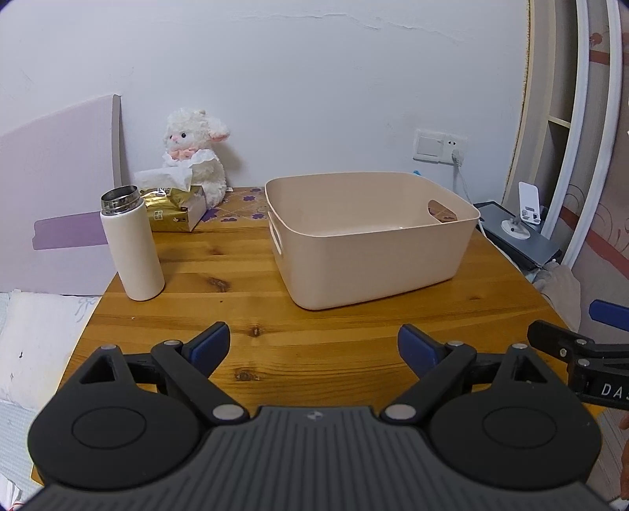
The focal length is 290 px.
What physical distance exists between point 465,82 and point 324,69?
15.24 inches

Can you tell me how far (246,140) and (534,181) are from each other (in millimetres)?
908

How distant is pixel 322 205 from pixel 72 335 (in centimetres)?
67.4

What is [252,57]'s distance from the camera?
0.535 meters

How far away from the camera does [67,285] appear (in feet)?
2.034

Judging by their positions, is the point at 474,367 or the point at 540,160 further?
the point at 540,160

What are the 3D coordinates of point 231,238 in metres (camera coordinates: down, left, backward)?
(-0.031, 0.146, -0.494)

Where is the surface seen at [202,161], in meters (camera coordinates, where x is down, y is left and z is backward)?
(-0.188, 0.224, -0.533)

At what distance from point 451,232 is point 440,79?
1.737ft

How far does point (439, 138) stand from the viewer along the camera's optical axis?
0.696 meters

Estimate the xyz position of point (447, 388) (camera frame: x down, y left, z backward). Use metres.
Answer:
(0.036, -0.036, -0.068)

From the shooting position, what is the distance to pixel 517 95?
63.1cm

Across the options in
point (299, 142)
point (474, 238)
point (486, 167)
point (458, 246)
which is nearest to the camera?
point (458, 246)

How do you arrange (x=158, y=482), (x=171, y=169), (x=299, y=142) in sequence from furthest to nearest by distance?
1. (x=299, y=142)
2. (x=171, y=169)
3. (x=158, y=482)

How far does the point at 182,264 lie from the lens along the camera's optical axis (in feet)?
1.396

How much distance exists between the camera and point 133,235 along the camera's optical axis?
29.9 centimetres

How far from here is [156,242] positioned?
47.6 centimetres

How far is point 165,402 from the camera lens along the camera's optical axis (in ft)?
0.190

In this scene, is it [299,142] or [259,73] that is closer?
[259,73]

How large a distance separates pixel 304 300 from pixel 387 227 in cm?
26.6

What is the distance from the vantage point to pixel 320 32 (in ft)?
1.706

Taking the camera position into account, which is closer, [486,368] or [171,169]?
[486,368]

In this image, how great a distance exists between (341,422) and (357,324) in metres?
0.291
